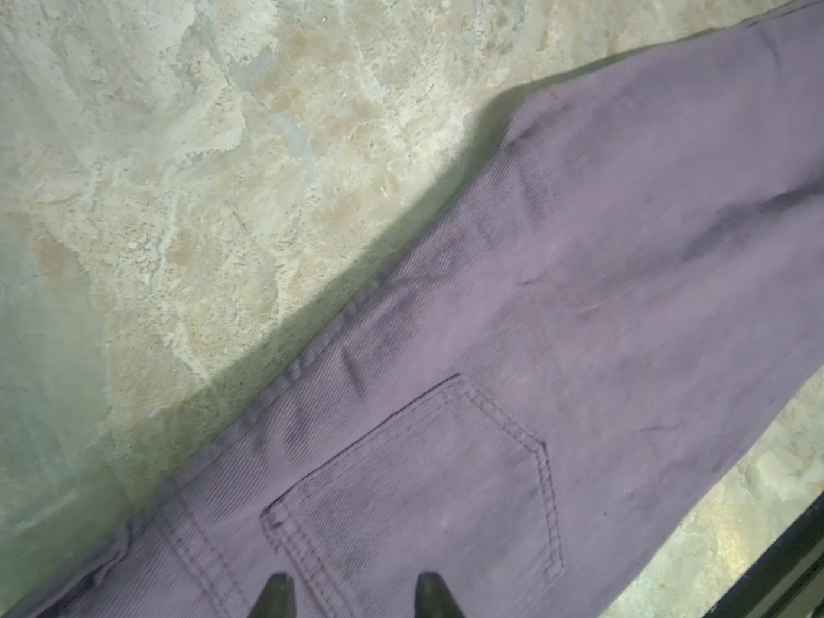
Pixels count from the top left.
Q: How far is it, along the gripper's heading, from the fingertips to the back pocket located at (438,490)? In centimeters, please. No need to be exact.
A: About 9 centimeters.
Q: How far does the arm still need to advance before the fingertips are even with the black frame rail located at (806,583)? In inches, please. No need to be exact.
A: Something like 5 inches.
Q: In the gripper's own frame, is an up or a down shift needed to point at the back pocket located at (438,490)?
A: In the end effector's frame, pointing straight at the back pocket located at (438,490) requires the gripper to move down.
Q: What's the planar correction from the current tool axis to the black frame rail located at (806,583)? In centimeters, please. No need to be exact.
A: Shift 32 centimeters to the right and 17 centimeters down.
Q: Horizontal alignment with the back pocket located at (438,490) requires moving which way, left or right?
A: I'd say right.
